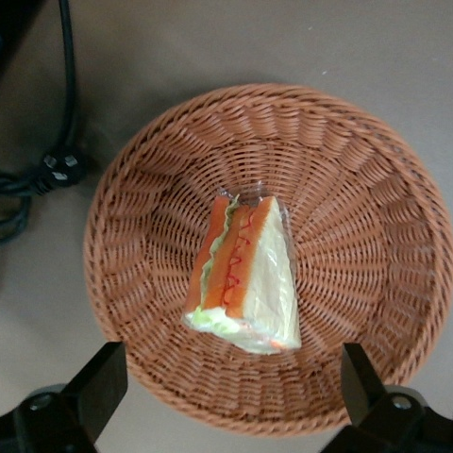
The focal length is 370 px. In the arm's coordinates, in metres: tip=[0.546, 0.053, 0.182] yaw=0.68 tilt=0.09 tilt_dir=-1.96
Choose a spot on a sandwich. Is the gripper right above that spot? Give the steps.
Sandwich: at (244, 275)
Spot straight below the gripper: (250, 301)
Error right in the image: about -0.005 m
Error up in the image: about 0.012 m
Image right, in the arm's axes = (cos(yaw), sin(yaw)) = (cos(0.68), sin(0.68)) = (0.778, 0.629)
Image up, in the arm's axes = (-sin(yaw), cos(yaw)) = (-0.629, 0.778)
Move = error right * image right + error up * image up = -0.005 * (0.778, 0.629) + 0.012 * (-0.629, 0.778) = (-0.011, 0.006) m
Target = tip + move = (0.546, 0.053) + (-0.011, 0.006) = (0.535, 0.059) m
Length of the move = sqrt((-0.011)^2 + 0.006^2) = 0.013 m
Lined up (within 0.02 m)? 0.013 < 0.02, so yes
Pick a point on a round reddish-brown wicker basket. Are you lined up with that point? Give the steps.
Round reddish-brown wicker basket: at (376, 189)
Spot straight below the gripper: (250, 301)
Error right in the image: about 0.092 m
Error up in the image: about 0.055 m
Image right, in the arm's axes = (cos(yaw), sin(yaw)) = (cos(0.68), sin(0.68)) = (0.778, 0.629)
Image up, in the arm's axes = (-sin(yaw), cos(yaw)) = (-0.629, 0.778)
Move = error right * image right + error up * image up = 0.092 * (0.778, 0.629) + 0.055 * (-0.629, 0.778) = (0.037, 0.101) m
Target = tip + move = (0.546, 0.053) + (0.037, 0.101) = (0.583, 0.154) m
Length of the move = sqrt(0.037^2 + 0.101^2) = 0.108 m
Lined up (within 0.02 m)? 0.108 >= 0.02, so no
